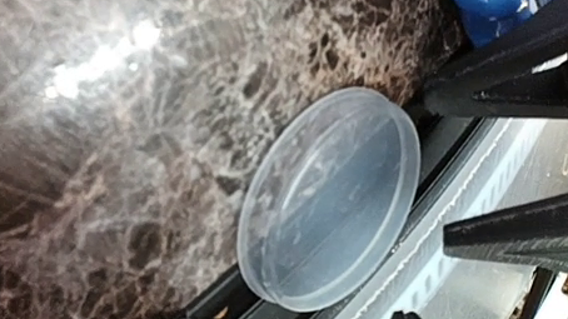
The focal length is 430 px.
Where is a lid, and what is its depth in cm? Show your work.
Pixel: (330, 193)
Edges: (277, 303), (381, 96)
Size in the image = √((381 - 277)² + (303 - 96)²) = 232 px
Real size ≈ 6.3 cm
Depth = focal length · real size / size in the image = 430 · 6.3 / 232 = 11.7 cm
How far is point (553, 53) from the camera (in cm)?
10.8
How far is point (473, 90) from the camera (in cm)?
12.4
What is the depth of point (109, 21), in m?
0.063
